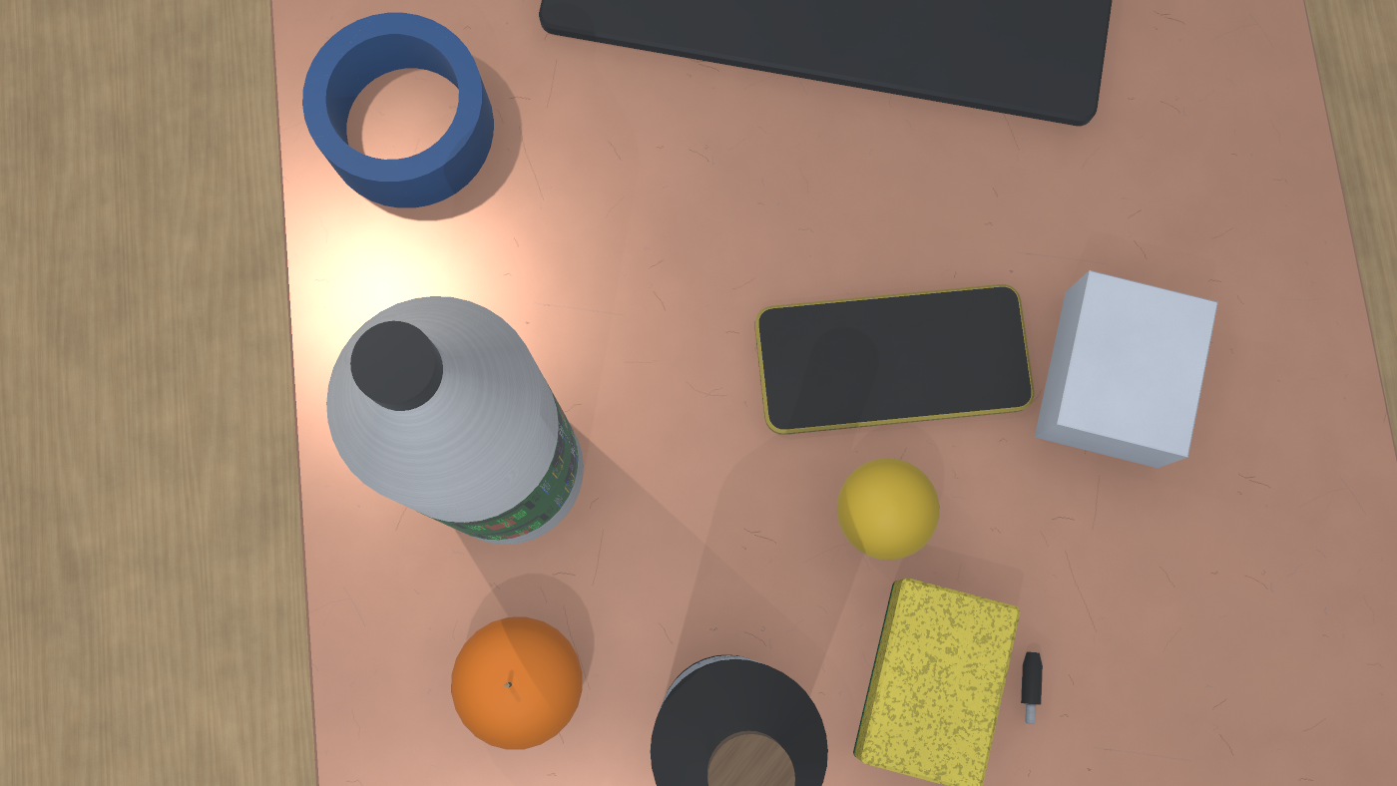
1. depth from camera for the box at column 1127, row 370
74.8 cm
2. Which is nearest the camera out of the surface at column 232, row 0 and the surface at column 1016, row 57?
the surface at column 1016, row 57
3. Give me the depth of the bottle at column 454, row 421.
51.5 cm
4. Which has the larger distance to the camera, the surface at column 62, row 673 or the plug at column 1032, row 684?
the surface at column 62, row 673
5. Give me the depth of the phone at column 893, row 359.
79.2 cm
